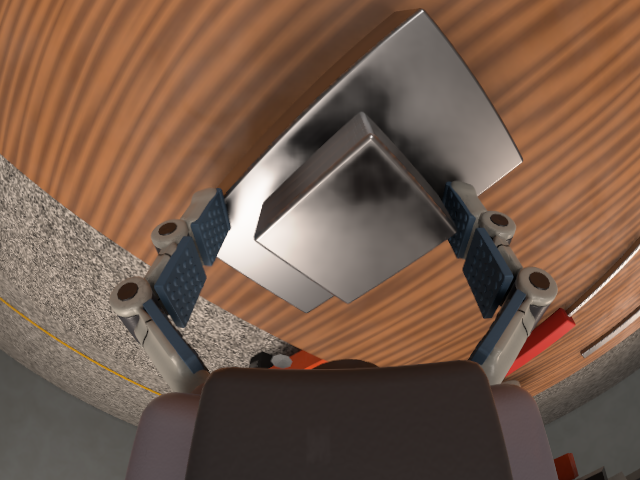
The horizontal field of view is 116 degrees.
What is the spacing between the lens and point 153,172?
0.582 ft

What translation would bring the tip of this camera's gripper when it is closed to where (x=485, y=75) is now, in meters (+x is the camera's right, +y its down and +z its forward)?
(0.085, -0.074, 0.001)

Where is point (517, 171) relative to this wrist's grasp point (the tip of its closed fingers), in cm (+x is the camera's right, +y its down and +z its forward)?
(12.4, -2.9, 3.7)

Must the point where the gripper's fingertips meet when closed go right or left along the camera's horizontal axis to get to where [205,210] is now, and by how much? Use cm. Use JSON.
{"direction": "left", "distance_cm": 5.1}

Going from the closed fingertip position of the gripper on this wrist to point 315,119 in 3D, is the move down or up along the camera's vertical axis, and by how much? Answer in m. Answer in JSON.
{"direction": "up", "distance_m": 0.031}

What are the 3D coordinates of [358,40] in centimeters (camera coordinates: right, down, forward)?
(1.9, -9.8, 13.3)

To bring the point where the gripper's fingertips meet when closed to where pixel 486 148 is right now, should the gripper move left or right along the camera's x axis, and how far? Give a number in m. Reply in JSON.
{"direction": "right", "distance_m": 0.068}

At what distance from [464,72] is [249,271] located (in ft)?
0.462

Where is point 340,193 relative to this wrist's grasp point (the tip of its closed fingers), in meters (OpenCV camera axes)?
(0.001, 0.000, -0.034)

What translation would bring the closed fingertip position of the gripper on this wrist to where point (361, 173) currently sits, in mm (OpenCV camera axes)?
(8, -6, -38)

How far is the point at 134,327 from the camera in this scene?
85mm

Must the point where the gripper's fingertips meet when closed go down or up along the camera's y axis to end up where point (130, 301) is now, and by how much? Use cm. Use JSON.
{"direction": "down", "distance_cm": 3.4}

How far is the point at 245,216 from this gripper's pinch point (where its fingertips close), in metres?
0.041

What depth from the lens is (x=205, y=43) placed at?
132mm

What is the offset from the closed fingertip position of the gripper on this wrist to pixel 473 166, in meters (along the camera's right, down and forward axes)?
(0.063, -0.018, -0.011)

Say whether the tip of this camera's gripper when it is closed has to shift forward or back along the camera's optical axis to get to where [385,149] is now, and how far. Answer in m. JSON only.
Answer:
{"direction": "back", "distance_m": 0.043}

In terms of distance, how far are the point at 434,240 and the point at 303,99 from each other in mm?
84

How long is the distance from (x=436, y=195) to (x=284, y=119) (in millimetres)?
76

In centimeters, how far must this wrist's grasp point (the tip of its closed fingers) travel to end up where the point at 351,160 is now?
4.3

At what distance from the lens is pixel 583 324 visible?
0.298 metres
